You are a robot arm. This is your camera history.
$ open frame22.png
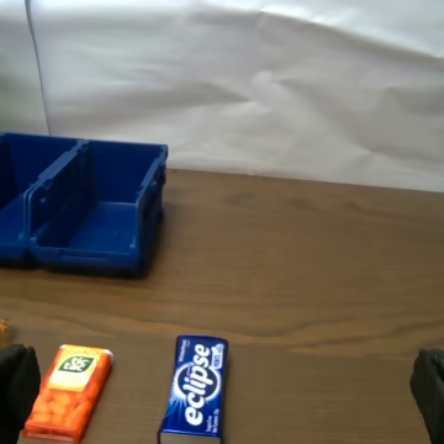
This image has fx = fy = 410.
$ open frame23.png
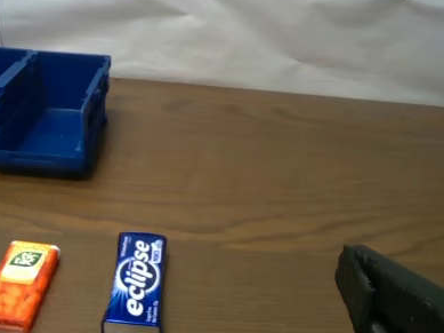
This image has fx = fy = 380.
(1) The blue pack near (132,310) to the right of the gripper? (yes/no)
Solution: No.
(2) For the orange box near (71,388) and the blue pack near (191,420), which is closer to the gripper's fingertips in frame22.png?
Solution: The blue pack.
